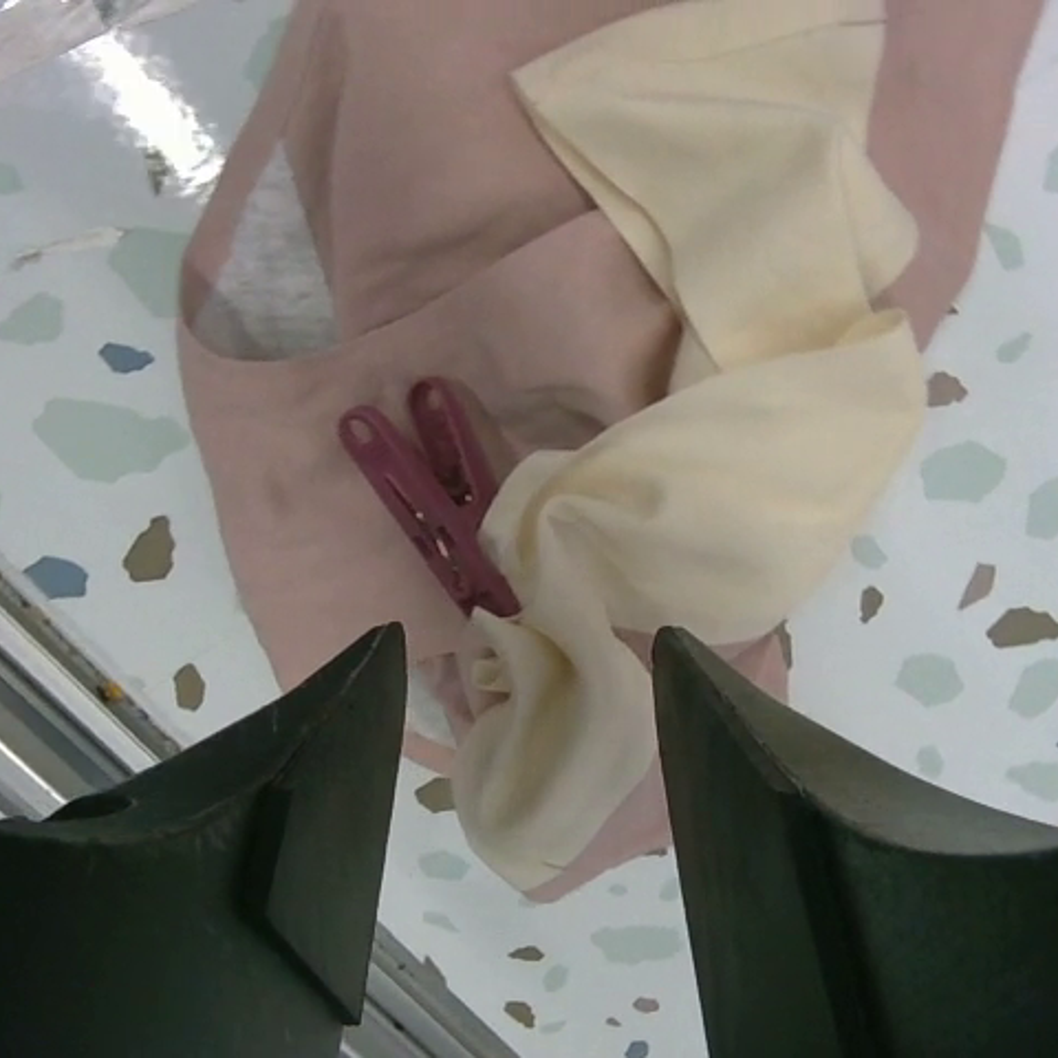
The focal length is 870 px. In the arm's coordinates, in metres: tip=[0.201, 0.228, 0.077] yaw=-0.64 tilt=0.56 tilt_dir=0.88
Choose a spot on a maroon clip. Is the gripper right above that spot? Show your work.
Maroon clip: pixel (437, 486)
Going straight down, the gripper lands at: (524, 589)
Gap right in the picture ~ -0.018 m
Gap up in the picture ~ 0.019 m
Picture right, in the arm's axes = (cos(yaw), sin(yaw)) = (cos(-0.64), sin(-0.64)) = (0.802, -0.597)
Picture up, in the arm's axes = (-sin(yaw), cos(yaw)) = (0.597, 0.802)
Move = gap right * picture right + gap up * picture up = -0.018 * (0.802, -0.597) + 0.019 * (0.597, 0.802) = (-0.003, 0.026) m
Goal = tip + move = (0.201, 0.228) + (-0.003, 0.026) = (0.198, 0.254) m
Length of the move = sqrt((-0.003)**2 + 0.026**2) = 0.026 m
Lined up (within 0.02 m)? 0.026 >= 0.02, so no
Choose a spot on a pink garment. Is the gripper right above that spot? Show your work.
Pink garment: pixel (477, 270)
Going straight down, the gripper lands at: (524, 589)
Gap right in the picture ~ -0.010 m
Gap up in the picture ~ 0.061 m
Picture right, in the arm's axes = (cos(yaw), sin(yaw)) = (cos(-0.64), sin(-0.64)) = (0.802, -0.597)
Picture up, in the arm's axes = (-sin(yaw), cos(yaw)) = (0.597, 0.802)
Move = gap right * picture right + gap up * picture up = -0.010 * (0.802, -0.597) + 0.061 * (0.597, 0.802) = (0.028, 0.055) m
Goal = tip + move = (0.201, 0.228) + (0.028, 0.055) = (0.229, 0.283) m
Length of the move = sqrt(0.028**2 + 0.055**2) = 0.062 m
Lined up (within 0.02 m)? 0.062 >= 0.02, so no
